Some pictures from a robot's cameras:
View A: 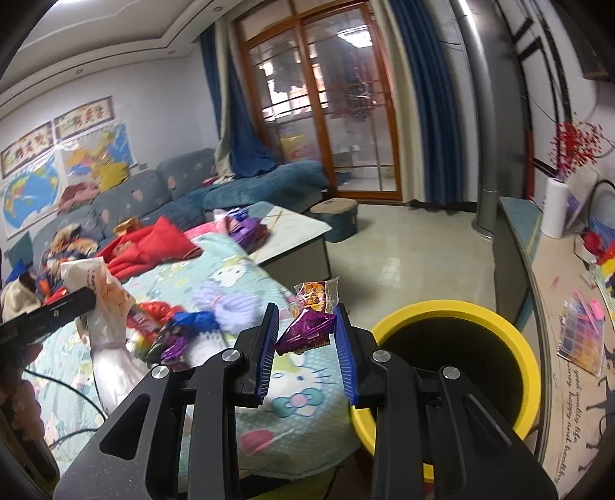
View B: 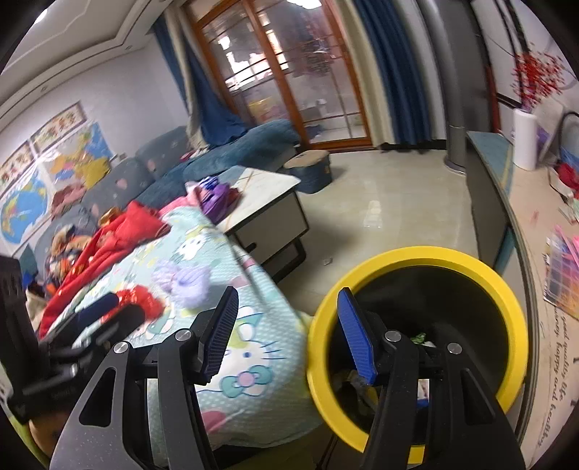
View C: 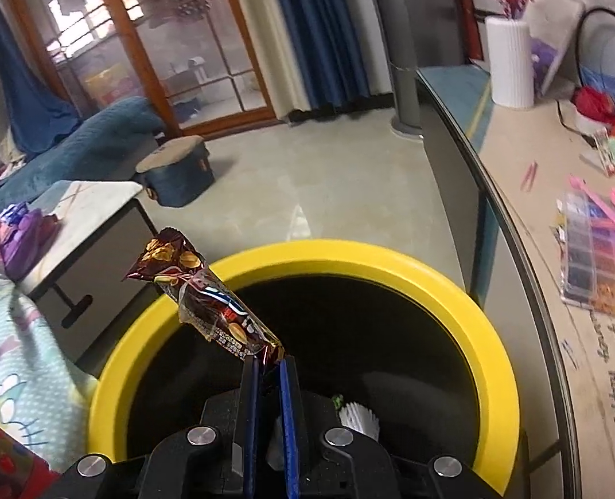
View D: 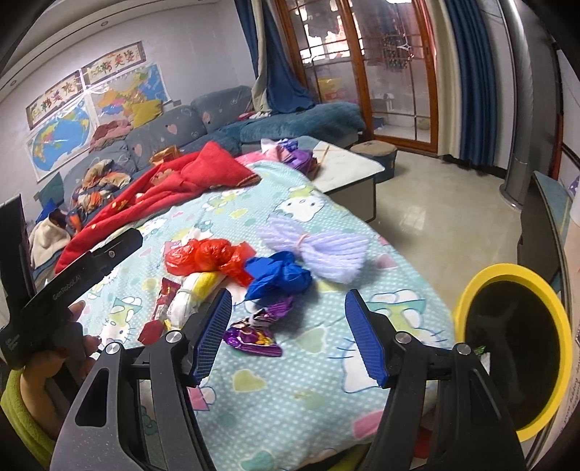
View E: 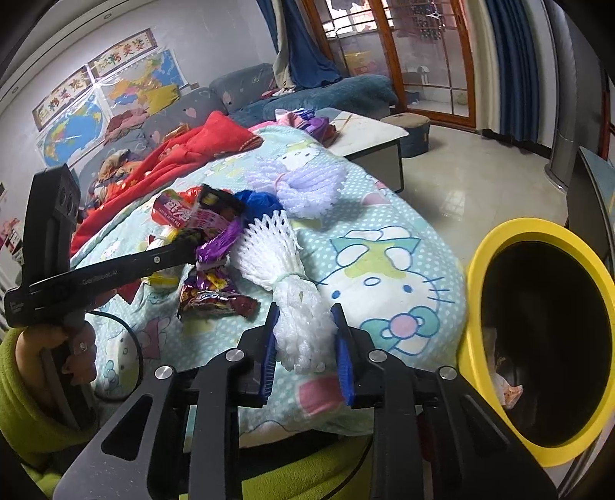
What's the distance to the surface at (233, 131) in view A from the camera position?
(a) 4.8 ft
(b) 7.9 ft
(b) 7.9 ft
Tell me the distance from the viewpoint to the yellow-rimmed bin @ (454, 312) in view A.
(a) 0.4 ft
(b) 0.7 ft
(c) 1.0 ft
(c) 1.0 ft
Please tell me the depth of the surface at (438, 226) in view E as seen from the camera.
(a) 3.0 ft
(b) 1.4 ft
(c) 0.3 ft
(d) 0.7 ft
(a) 3.0 ft
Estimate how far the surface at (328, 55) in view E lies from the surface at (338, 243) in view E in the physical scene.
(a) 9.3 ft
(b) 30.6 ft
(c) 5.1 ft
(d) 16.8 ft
(a) 9.3 ft
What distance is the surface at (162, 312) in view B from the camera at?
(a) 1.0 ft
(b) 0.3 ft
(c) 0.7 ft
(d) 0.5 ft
(a) 1.0 ft
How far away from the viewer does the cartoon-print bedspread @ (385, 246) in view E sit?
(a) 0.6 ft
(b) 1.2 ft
(a) 0.6 ft
